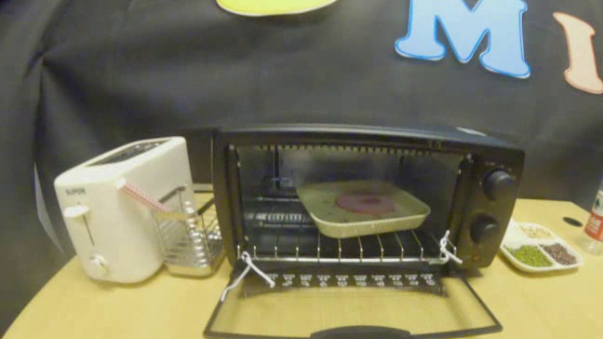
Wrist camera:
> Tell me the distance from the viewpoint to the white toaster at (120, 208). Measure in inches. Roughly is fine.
around 12 inches
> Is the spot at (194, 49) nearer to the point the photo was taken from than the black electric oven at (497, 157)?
no
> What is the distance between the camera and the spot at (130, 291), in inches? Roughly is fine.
around 13 inches
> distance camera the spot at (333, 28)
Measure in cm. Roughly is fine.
around 57 centimetres
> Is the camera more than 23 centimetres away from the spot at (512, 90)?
yes
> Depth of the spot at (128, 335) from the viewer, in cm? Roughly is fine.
around 25 centimetres
